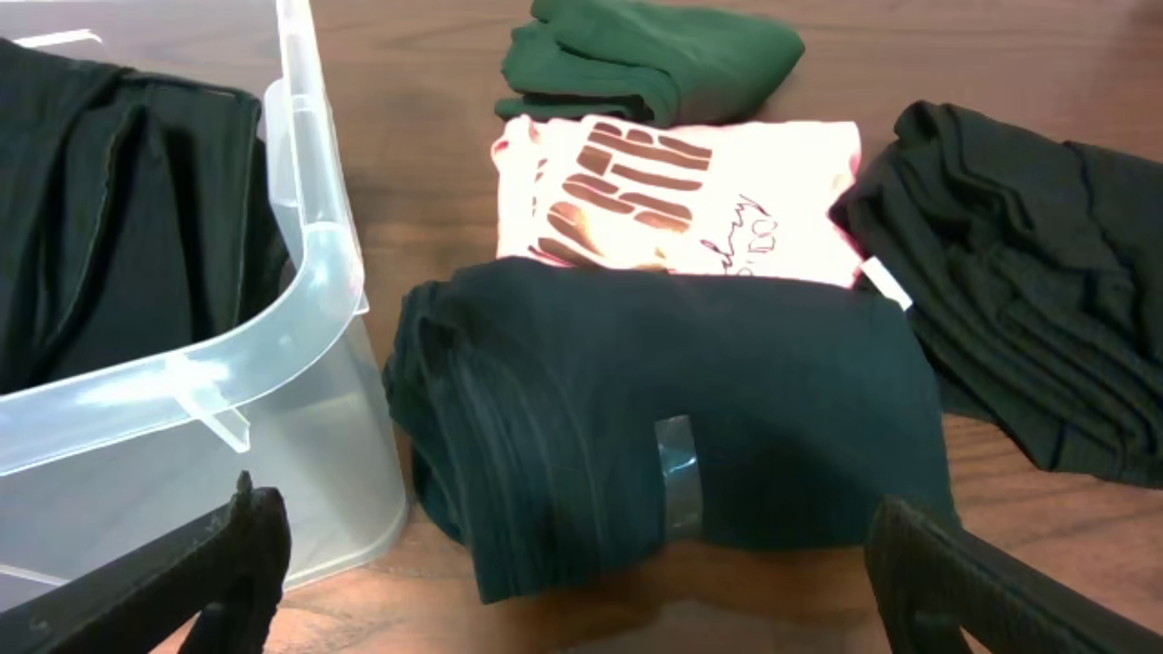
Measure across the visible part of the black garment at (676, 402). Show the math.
Actual size ≈ 18.6 cm
Opposite edges: (416, 443), (926, 363)
Size in the image = √((926 − 416)² + (443 − 363)²) = 516 px
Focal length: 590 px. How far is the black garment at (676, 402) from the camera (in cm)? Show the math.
Distance = focal length × actual size / size in the image = 590 × 18.6 / 516 = 21.3 cm
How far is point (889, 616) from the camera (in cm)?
8.9
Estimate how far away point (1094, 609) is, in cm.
6.1
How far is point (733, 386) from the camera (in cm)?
20.4
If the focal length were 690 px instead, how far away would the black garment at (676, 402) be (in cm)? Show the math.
Distance = focal length × actual size / size in the image = 690 × 18.6 / 516 = 24.9 cm
